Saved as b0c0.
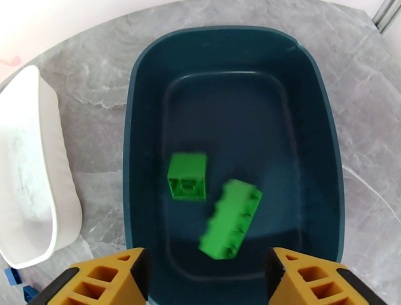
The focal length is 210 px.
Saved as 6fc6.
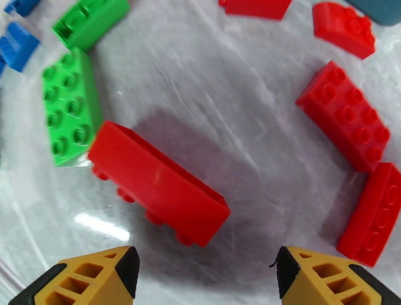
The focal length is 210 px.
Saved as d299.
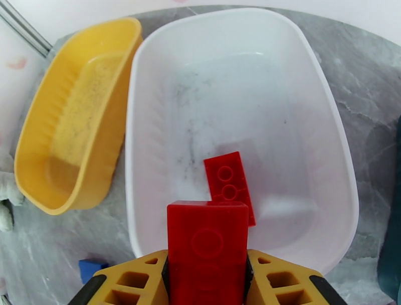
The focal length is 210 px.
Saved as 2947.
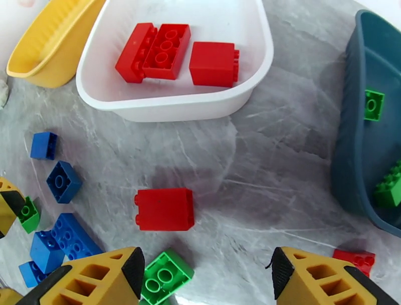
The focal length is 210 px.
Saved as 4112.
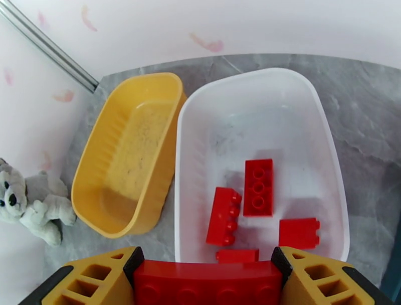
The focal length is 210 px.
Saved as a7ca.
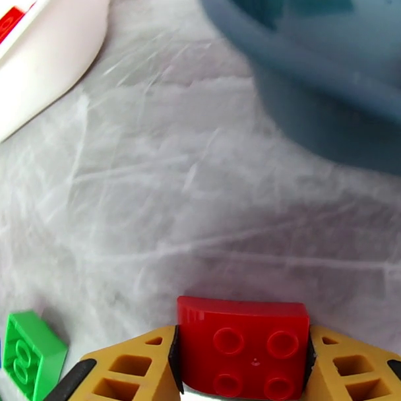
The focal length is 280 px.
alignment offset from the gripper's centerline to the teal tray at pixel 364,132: right by 0.027m, up by 0.072m
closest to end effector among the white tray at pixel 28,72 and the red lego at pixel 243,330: the red lego
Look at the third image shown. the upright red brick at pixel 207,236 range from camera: 0.072m
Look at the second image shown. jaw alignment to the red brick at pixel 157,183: left by 0.020m, up by 0.038m
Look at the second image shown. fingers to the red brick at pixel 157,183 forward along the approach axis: 0.008m
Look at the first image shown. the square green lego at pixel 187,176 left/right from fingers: left by 0.016m
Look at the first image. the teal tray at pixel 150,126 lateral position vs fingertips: left by 0.052m
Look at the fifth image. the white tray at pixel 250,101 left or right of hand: right
